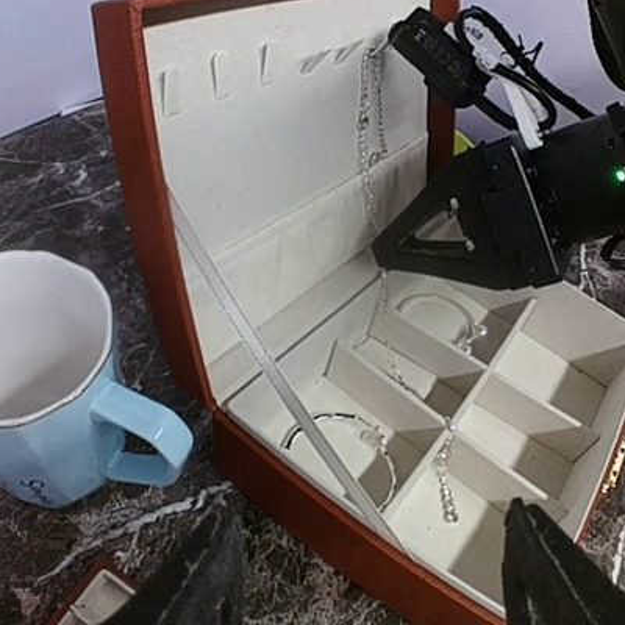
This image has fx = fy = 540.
If horizontal pixel positions are counted from the image's left edge, is the pale blue mug's value smaller or larger than the gripper's?

Smaller.

If this photo were mirrored horizontally, on which side of the pale blue mug would the gripper appear, left or right?

Left.

